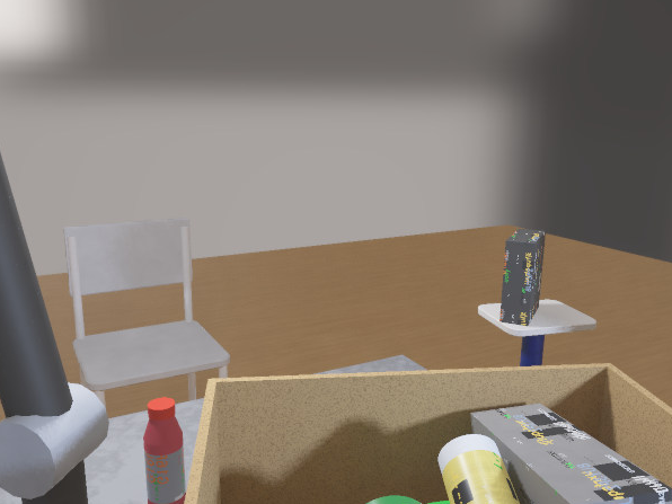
In this image, the depth of the surface at 280,472 is roughly 56.7 centimeters.
Comparing the box at pixel 571,472 and the bottle at pixel 164,459, the more distant object is the bottle.
The distance between the lens and the surface at 152,338 is 211.5 centimeters.
Of the surface at 537,292 and the surface at 424,436, the lower depth value goes to the surface at 424,436.
Looking through the camera, the surface at 609,443 is about 58.0 centimeters away.
The surface at 250,502 appears at a camera distance of 57.0 centimeters.
The distance between the lens and the surface at 560,372 is 57.7 centimeters.
